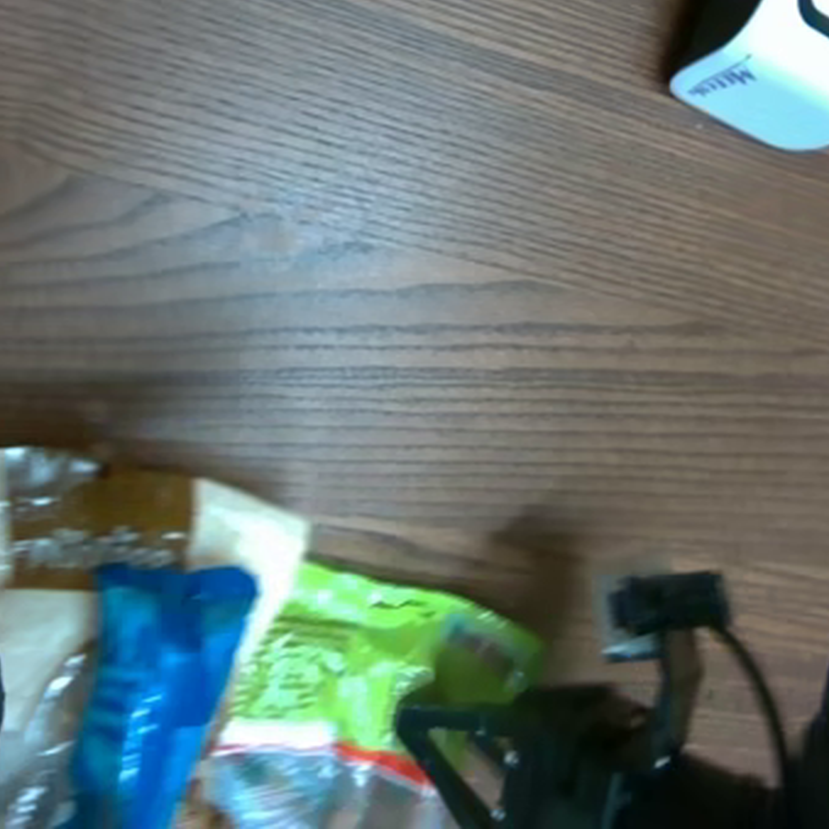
1. Stitching this image onto the left end of a panorama, would the blue packet near [177, 612] sit nearer the stitch line than the far edge?
no
2. Suppose someone mistakenly exchanged the positions of the green packet near [372, 644] and the blue packet near [177, 612]. Would the green packet near [372, 644] end up on the right or left of the blue packet near [177, 612] from this camera's view?
left
